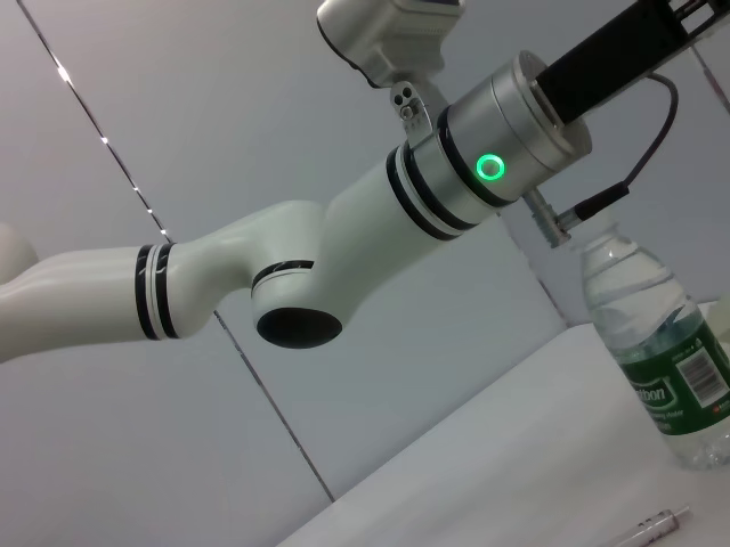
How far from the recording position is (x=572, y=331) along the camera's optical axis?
935 mm

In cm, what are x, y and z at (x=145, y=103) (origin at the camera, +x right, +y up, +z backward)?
(-28.2, 21.4, -86.1)

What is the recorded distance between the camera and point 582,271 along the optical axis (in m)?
0.441

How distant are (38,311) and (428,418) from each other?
55.5cm

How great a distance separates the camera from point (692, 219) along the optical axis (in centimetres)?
68.8

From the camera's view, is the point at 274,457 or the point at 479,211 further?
the point at 274,457

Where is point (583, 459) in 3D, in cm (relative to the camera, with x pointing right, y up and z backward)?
(16.6, -14.6, -55.0)

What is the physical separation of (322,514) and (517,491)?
0.322 m

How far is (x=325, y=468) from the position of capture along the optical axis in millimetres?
853

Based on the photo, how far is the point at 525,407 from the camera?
75.0cm

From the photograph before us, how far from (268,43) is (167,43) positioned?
128 mm

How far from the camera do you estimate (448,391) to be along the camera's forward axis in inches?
35.68

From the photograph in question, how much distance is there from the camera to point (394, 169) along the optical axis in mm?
389

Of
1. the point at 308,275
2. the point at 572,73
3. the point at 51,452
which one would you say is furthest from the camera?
the point at 51,452

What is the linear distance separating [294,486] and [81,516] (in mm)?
239

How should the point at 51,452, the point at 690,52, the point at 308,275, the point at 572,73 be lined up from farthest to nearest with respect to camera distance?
1. the point at 51,452
2. the point at 690,52
3. the point at 308,275
4. the point at 572,73

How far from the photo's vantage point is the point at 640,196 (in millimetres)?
730

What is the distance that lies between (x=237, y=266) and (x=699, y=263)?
0.494m

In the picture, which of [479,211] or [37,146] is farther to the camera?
[37,146]

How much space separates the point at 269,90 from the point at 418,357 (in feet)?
1.309

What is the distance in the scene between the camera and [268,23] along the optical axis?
0.915 metres

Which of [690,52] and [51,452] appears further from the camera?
[51,452]

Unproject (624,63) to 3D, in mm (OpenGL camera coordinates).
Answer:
(121, 102, -336)
